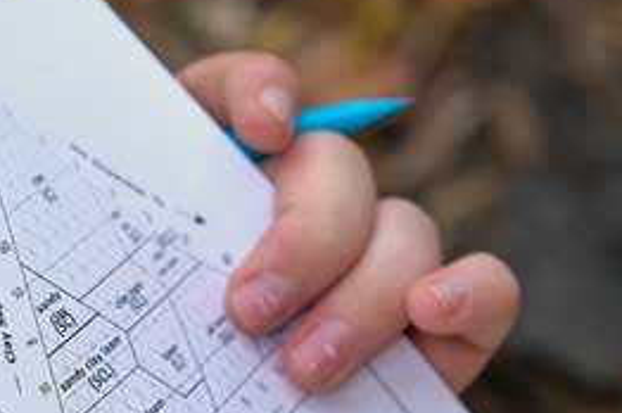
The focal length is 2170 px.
For this photo, is the blue pen or the spot at (3, 392) closer to the camera? Use a full sentence.
Between the blue pen and the spot at (3, 392), the one closer to the camera is the spot at (3, 392).
Estimate how far the blue pen at (338, 119) lies from the spot at (148, 321) in the physical scene. Use a full sentence.
Measured in 3D, the distance from the spot at (148, 321) to the blue pen at (338, 119) is 2.8 inches.
How distant is the spot at (167, 167) from the spot at (79, 122)? Use a full sentence.
The real-world distance between the spot at (79, 122) and the spot at (167, 167) is approximately 0.8 inches.
Guess how far the spot at (79, 122) is from the lens. Use a full sentence.
The camera sees the spot at (79, 122) at a depth of 16.8 inches.
